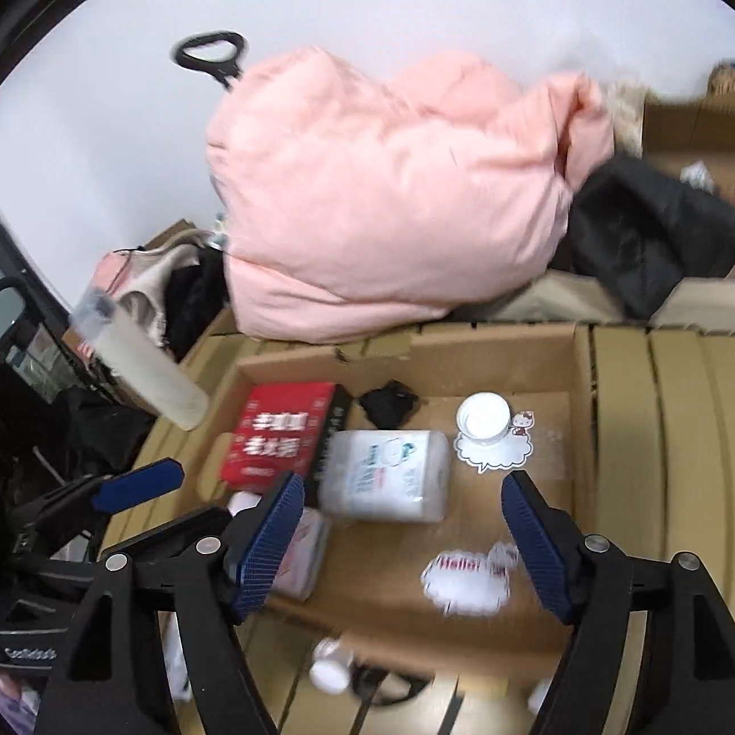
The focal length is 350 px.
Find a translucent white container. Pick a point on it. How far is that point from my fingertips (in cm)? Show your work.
Where the fingertips would meet: pixel (405, 478), depth ≈ 12.9 cm
Translucent white container: pixel (386, 475), depth ≈ 22.2 cm
Ahead = object depth - fingertip depth = 22.2 - 12.9 = 9.3 cm
Right of the fingertips ≈ -1.2 cm
Down from the fingertips ≈ 2.4 cm
Distance = sqrt(ahead^2 + right^2 + down^2) = sqrt(9.3^2 + (-1.2)^2 + 2.4^2) = 9.7 cm
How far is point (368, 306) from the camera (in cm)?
33.3
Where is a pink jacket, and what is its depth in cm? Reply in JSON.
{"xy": [397, 198], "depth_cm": 25.0}
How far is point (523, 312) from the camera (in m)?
0.331
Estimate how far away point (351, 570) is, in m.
0.228
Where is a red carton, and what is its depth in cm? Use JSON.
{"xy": [281, 436], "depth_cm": 29.0}
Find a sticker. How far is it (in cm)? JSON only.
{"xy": [468, 577], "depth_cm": 20.1}
